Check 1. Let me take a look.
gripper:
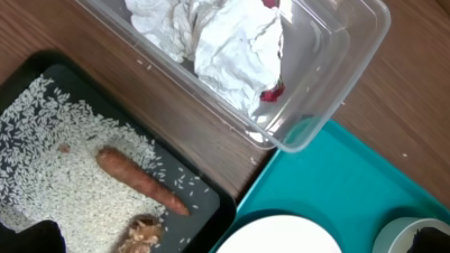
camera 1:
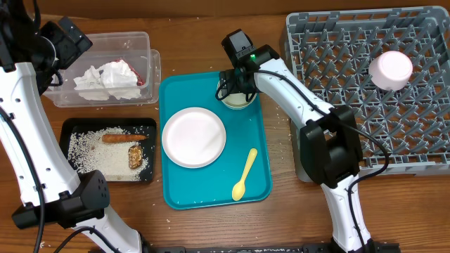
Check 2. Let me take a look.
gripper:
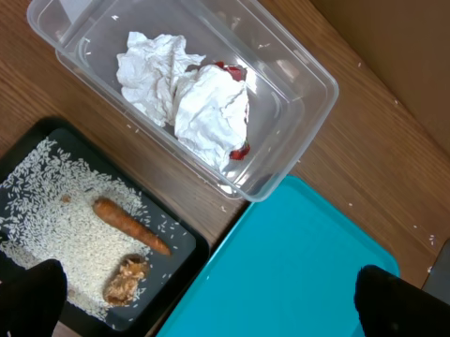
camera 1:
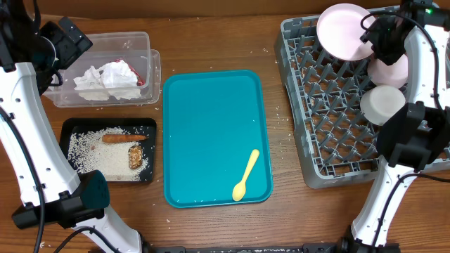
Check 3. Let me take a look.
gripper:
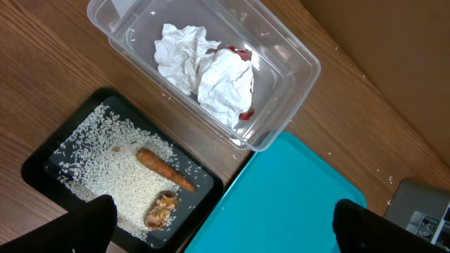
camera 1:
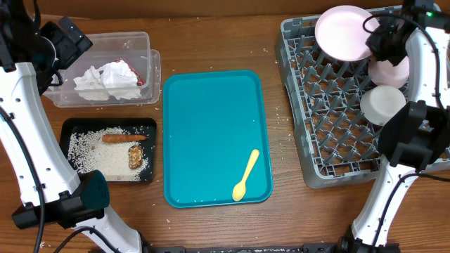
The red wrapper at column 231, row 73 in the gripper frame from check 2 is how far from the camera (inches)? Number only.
15.8
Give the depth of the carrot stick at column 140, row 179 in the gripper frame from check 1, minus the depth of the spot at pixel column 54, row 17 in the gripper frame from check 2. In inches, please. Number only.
3.2
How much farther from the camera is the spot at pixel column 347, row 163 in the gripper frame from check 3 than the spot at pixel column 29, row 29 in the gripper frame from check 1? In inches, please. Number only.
5.0
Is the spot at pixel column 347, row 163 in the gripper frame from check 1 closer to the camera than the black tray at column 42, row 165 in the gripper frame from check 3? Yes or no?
no
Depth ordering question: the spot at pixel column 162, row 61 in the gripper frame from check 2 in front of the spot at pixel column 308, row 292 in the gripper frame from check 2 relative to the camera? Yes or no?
yes
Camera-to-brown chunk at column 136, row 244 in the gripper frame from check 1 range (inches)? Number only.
16.0
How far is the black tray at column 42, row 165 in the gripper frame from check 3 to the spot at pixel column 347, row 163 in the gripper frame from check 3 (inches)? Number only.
23.2
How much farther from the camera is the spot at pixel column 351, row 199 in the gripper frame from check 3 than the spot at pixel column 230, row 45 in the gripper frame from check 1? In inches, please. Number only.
5.3
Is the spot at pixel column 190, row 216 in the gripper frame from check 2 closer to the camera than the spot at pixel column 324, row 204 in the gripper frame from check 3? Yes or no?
yes
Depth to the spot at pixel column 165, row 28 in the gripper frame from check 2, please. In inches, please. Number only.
16.5
